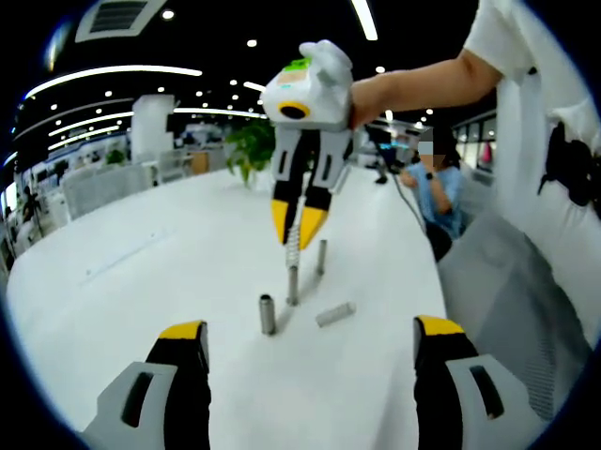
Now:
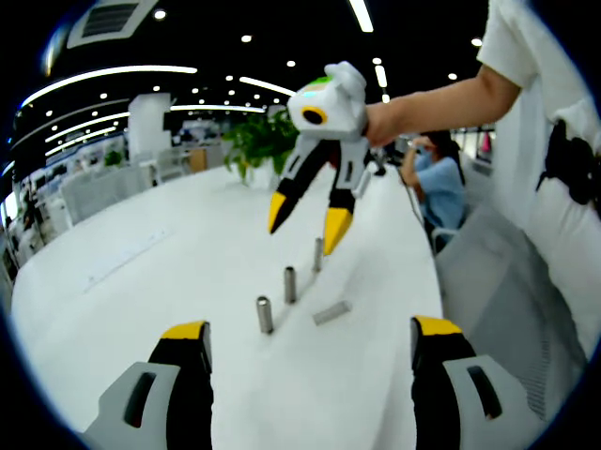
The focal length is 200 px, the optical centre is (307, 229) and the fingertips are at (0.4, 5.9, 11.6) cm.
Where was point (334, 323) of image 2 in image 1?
[337, 325]
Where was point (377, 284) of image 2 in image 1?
[381, 287]
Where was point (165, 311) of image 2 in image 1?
[163, 310]
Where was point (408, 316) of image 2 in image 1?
[411, 317]
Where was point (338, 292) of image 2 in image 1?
[342, 294]
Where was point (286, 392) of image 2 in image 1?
[288, 395]
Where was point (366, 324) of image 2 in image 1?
[369, 327]
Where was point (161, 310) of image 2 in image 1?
[158, 309]
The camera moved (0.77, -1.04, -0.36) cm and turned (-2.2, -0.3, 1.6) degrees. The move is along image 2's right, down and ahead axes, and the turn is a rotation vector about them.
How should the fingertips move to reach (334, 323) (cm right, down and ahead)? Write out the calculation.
Match in image 1: (337, 325)
Lens distortion: small
Without the rotation = (337, 325) rotated by (2.2, 0.3, -1.6) degrees = (340, 315)
Disparity in y = 315 − 323 = -8 px, too small to triangulate
Estimated depth ≈ 23.1 cm
Right of the camera ≈ 3.5 cm
Down from the camera ≈ 12.0 cm
Offset = (right, down, depth) − fingertips = (3.5, 12.0, 23.1) − (0.4, 5.9, 11.6) = (3.1, 6.1, 11.5) cm
Between the fingers? no
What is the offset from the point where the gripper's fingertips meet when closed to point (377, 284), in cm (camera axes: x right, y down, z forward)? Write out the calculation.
Match in image 1: (381, 287)
Lens distortion: small
Without the rotation = (381, 287) rotated by (2.2, 0.3, -1.6) degrees = (383, 277)
Disparity in y = 277 − 284 = -7 px, too small to triangulate
Estimated depth ≈ 29.7 cm
Right of the camera ≈ 11.3 cm
Down from the camera ≈ 8.8 cm
Offset = (right, down, depth) − fingertips = (11.3, 8.8, 29.7) − (0.4, 5.9, 11.6) = (10.9, 2.9, 18.1) cm
Between the fingers? no
